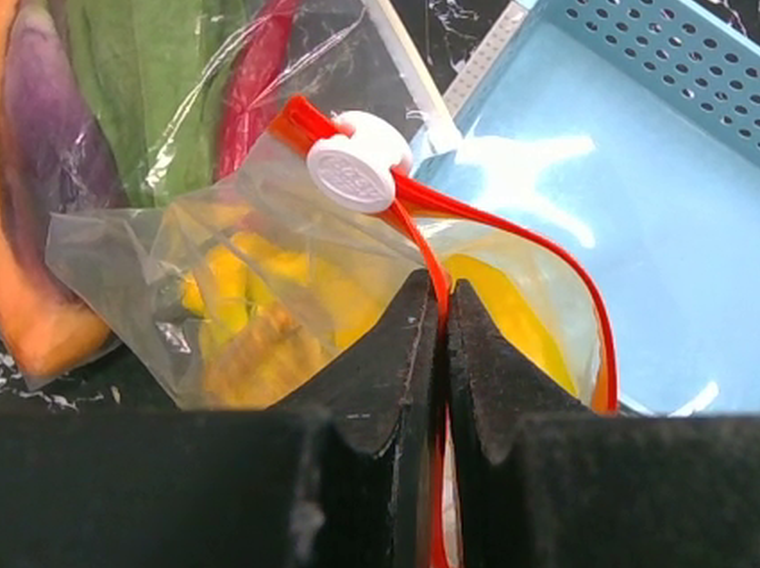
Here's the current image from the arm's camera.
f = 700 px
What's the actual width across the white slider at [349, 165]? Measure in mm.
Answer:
14
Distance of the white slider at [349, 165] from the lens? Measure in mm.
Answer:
117
